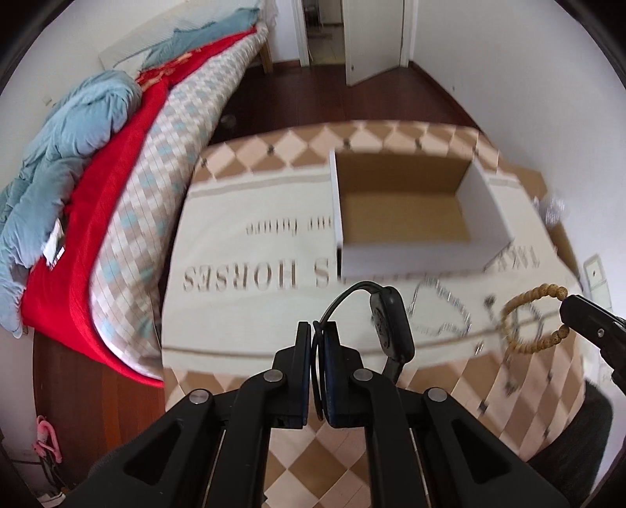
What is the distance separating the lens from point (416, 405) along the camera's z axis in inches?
2.58

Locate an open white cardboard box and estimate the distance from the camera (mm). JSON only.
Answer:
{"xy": [407, 211], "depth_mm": 281}

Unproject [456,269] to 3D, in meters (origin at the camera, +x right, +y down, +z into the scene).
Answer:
(0.157, 0.005, 0.236)

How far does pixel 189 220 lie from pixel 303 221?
0.553 feet

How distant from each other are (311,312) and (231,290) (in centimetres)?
9.3

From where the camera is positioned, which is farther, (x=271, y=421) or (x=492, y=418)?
(x=492, y=418)

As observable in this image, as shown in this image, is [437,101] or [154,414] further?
[437,101]

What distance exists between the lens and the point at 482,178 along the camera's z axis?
8.46 inches

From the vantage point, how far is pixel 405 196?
29.0cm

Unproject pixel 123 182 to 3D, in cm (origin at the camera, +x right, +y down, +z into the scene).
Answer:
(-36.0, -15.4, 32.2)

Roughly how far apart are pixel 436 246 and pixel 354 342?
4.67 inches

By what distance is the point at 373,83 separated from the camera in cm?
128.7

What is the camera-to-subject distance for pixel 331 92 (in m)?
1.241

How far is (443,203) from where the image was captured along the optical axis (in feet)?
0.924

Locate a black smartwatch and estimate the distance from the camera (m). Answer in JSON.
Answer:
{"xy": [391, 326], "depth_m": 0.104}

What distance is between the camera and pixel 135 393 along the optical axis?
0.617 metres

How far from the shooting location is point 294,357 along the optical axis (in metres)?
0.091

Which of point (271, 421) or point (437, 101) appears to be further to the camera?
point (437, 101)

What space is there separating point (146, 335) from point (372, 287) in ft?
1.103
